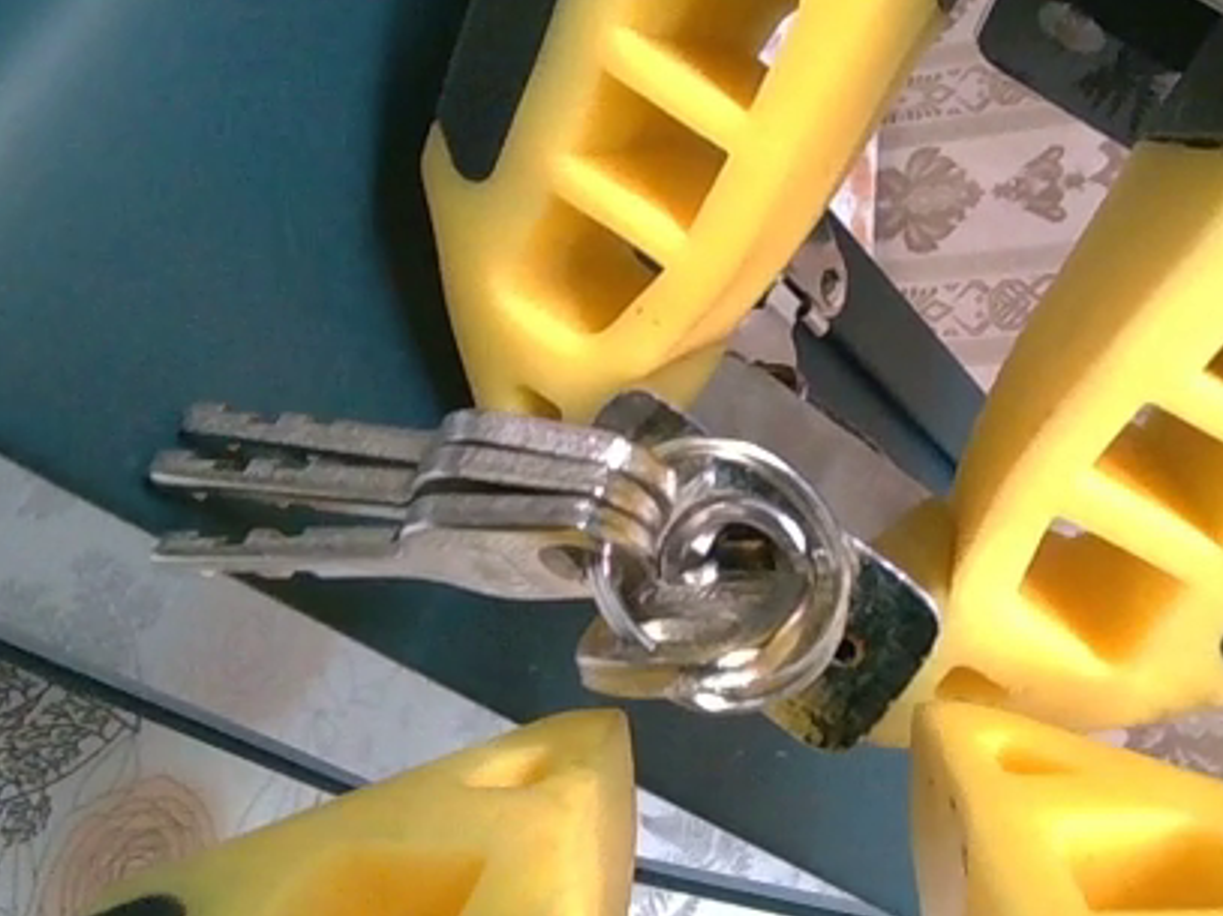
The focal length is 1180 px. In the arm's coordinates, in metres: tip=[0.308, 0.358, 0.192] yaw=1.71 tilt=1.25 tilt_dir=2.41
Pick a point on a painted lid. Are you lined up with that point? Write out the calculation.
Painted lid: pixel (118, 106)
Going straight down, the gripper lands at: (774, 761)
Error right in the picture ≈ -0.039 m
Error up in the picture ≈ 0.047 m
Picture right, in the arm's axes = (cos(yaw), sin(yaw)) = (cos(1.71), sin(1.71)) = (-0.139, 0.990)
Picture up, in the arm's axes = (-sin(yaw), cos(yaw)) = (-0.990, -0.139)
Move = error right · picture right + error up · picture up = -0.039 · (-0.139, 0.990) + 0.047 · (-0.990, -0.139) = (-0.041, -0.045) m
Goal = tip + move = (0.308, 0.358) + (-0.041, -0.045) = (0.267, 0.313) m
Distance to move = √((-0.041)² + (-0.045)²) = 0.061 m
Lined up (within 0.02 m)? 0.061 ≥ 0.02, so no
